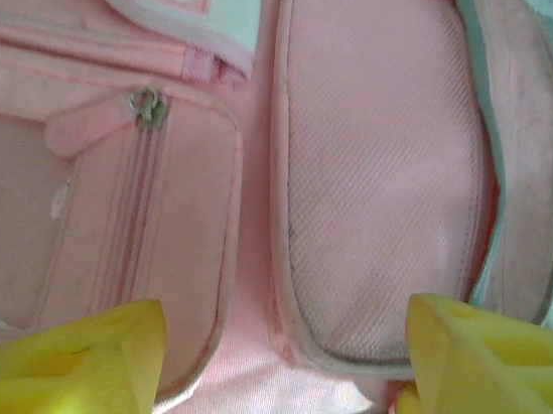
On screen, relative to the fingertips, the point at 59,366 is lower.
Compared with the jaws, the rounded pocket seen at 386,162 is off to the right.
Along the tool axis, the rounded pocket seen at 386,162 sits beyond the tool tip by 0.08 metres.
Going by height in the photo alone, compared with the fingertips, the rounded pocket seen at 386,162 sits higher.
